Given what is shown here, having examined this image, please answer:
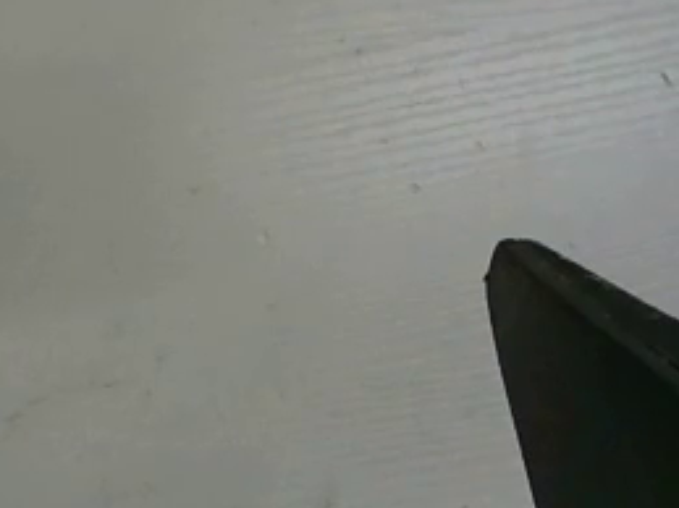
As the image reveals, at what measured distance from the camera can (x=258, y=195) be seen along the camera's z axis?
304mm

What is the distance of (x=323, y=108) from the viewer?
0.310 m

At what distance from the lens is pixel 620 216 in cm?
32.4

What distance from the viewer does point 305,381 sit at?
0.993 ft

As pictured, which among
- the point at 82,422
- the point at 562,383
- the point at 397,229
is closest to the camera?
the point at 562,383

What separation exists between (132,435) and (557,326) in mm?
191

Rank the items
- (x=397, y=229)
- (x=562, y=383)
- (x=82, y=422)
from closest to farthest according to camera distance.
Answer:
1. (x=562, y=383)
2. (x=82, y=422)
3. (x=397, y=229)

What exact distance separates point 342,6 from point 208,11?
42 mm

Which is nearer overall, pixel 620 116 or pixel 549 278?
pixel 549 278

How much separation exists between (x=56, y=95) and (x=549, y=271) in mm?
203

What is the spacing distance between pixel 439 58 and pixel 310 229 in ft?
0.220

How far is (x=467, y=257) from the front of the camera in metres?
0.314

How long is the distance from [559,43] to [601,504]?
0.234m

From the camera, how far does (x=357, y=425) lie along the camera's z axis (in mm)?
304

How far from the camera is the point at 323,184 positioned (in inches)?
12.13

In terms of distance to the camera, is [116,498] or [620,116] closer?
[116,498]

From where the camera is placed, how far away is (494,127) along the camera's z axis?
1.046 ft

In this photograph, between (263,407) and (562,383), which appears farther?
(263,407)

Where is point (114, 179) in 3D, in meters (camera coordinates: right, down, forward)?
(-0.067, -0.022, 0.297)

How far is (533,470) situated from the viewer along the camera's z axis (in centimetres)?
13.8

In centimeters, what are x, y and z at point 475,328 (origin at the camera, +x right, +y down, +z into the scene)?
(3.9, 2.1, 31.3)

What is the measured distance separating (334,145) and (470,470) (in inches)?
4.04

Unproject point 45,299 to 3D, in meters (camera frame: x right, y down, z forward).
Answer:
(-0.085, 0.013, 0.291)
